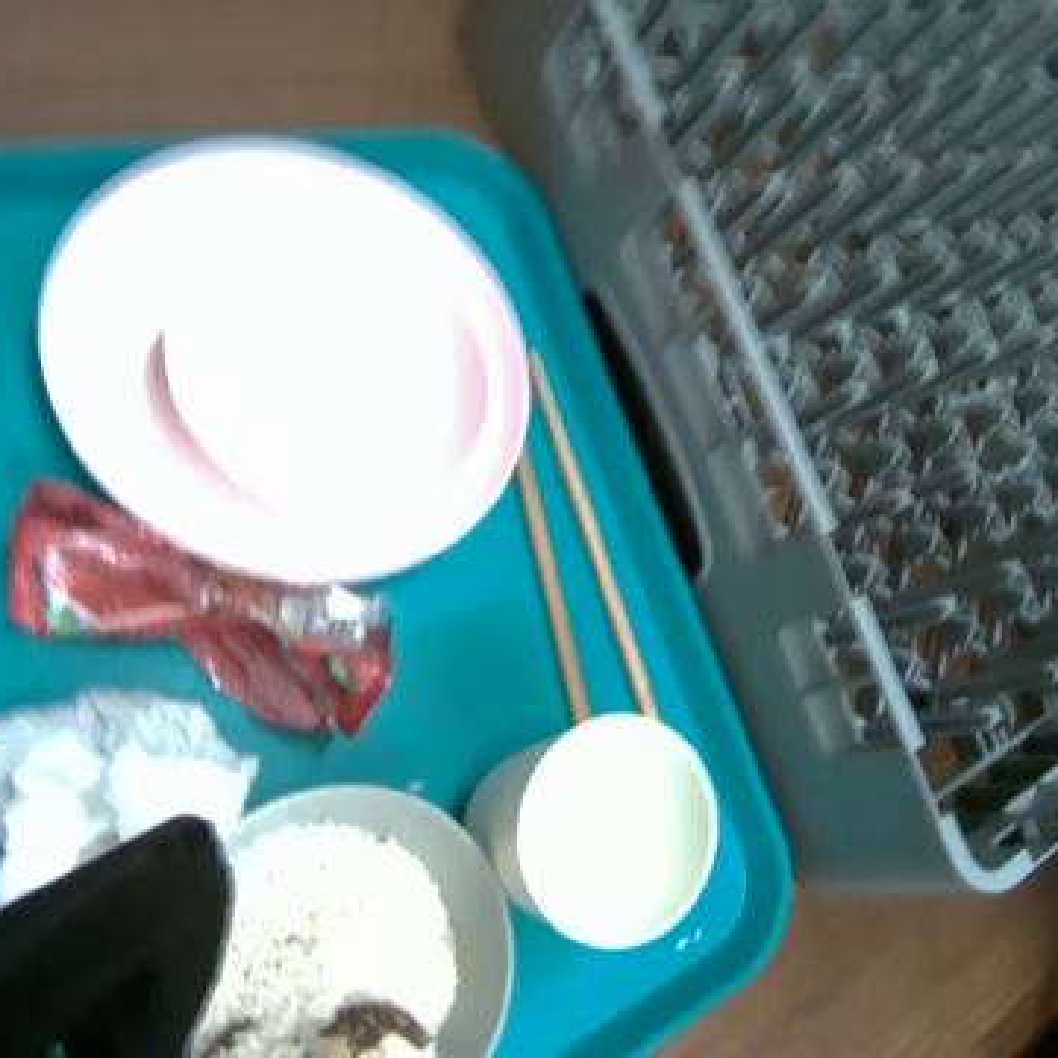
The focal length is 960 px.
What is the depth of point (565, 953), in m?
0.391
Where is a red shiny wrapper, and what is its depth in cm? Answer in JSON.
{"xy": [289, 645], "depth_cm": 35.1}
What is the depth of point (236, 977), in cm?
31.8
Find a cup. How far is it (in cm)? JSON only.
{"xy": [595, 824], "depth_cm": 32.3}
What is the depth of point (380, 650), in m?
0.375
